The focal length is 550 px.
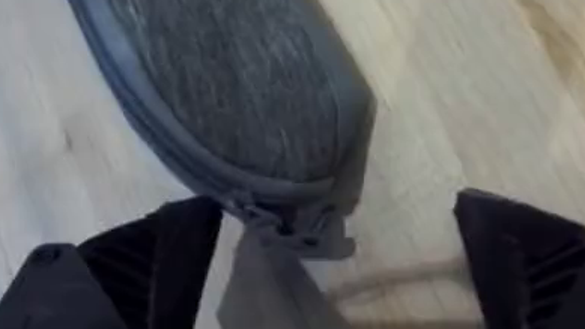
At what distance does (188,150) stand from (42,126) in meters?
0.159

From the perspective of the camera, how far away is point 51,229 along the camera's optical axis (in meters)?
0.285

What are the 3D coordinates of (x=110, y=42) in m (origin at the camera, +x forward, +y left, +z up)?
(0.156, 0.050, 0.034)

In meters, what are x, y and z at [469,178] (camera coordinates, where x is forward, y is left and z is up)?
(0.203, -0.067, -0.005)

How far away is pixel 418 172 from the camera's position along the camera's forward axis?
211 millimetres

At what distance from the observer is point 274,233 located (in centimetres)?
18.8

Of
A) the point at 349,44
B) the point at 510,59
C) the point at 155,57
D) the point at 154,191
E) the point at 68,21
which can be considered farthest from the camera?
the point at 68,21

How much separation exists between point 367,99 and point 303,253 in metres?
0.069

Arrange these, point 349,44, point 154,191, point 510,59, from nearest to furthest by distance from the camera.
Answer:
point 510,59 → point 349,44 → point 154,191

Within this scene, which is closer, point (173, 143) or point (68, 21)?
point (173, 143)

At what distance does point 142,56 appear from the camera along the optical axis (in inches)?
6.15

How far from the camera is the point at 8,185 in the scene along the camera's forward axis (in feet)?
0.979

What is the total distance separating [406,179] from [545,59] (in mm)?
67

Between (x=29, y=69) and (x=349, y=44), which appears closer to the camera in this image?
(x=349, y=44)

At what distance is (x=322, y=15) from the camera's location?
0.224 m

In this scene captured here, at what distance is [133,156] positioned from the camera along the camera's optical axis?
0.267 meters

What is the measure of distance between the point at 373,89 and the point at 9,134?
0.197 m

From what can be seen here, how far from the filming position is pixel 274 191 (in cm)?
17.8

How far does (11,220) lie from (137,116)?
0.171m

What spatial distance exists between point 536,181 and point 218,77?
11.7 cm

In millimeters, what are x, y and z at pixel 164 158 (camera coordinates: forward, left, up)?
(171, 39, 2)

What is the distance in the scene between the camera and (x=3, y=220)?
29.8cm

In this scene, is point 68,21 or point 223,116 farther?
point 68,21
